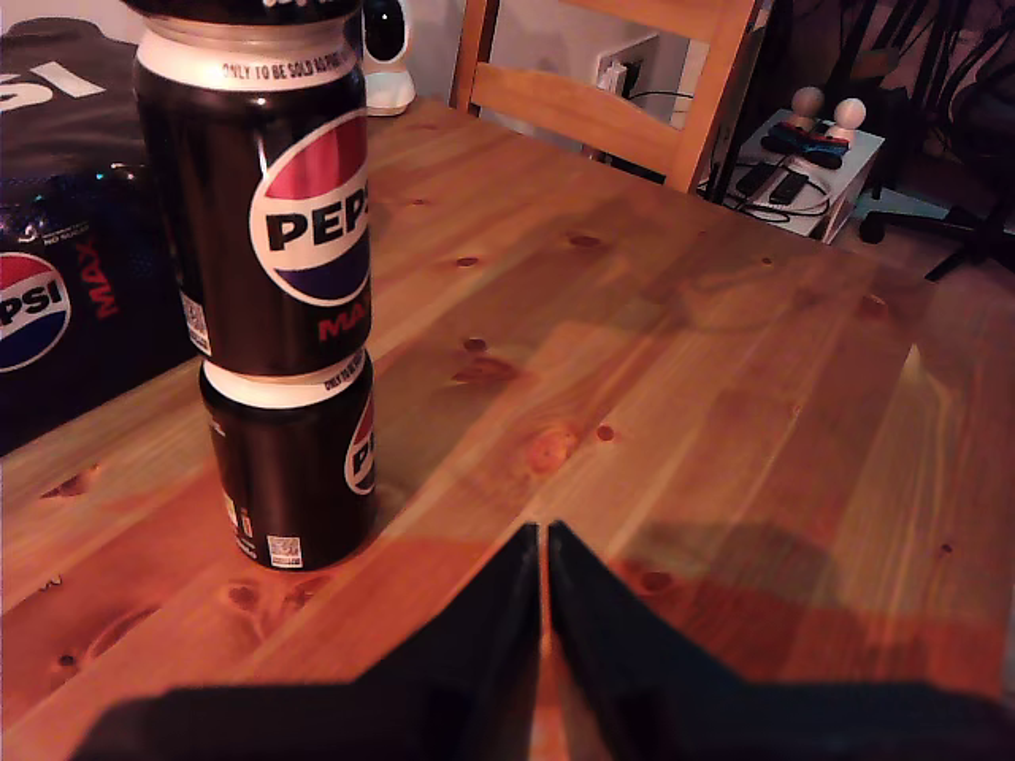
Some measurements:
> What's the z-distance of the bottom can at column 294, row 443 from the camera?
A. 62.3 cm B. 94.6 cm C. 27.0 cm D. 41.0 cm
C.
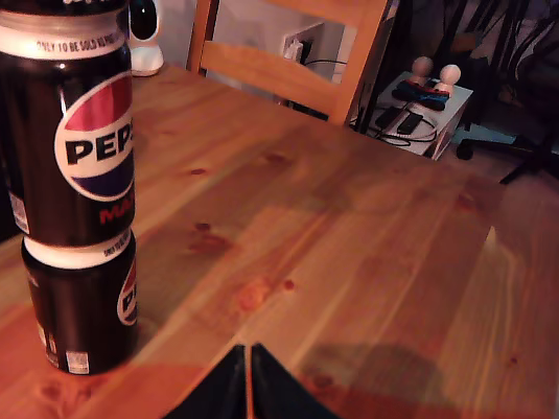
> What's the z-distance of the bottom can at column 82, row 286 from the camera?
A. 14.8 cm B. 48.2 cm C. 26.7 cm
C.
